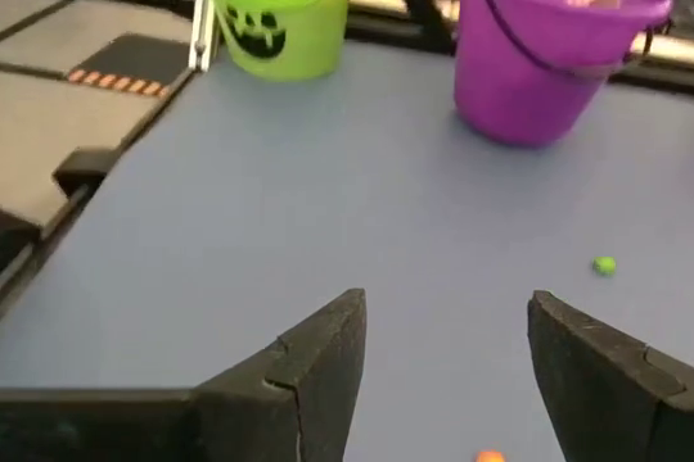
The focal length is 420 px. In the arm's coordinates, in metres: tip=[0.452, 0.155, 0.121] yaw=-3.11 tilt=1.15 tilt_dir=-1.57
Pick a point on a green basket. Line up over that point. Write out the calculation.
Green basket: at (284, 32)
Spot straight below the gripper: (413, 456)
Gap right in the image ~ -0.118 m
Gap up in the image ~ 0.311 m
Image right, in the arm's axes = (cos(yaw), sin(yaw)) = (cos(-3.11), sin(-3.11)) = (-1.000, -0.032)
Image up, in the arm's axes = (-sin(yaw), cos(yaw)) = (0.032, -1.000)
Move = gap right * image right + gap up * image up = -0.118 * (-1.000, -0.032) + 0.311 * (0.032, -1.000) = (0.128, -0.307) m
Target = tip + move = (0.452, 0.155) + (0.128, -0.307) = (0.580, -0.152) m
Length of the move = sqrt(0.128**2 + (-0.307)**2) = 0.333 m
Already lined up (within 0.02 m)? 0.333 >= 0.02, so no
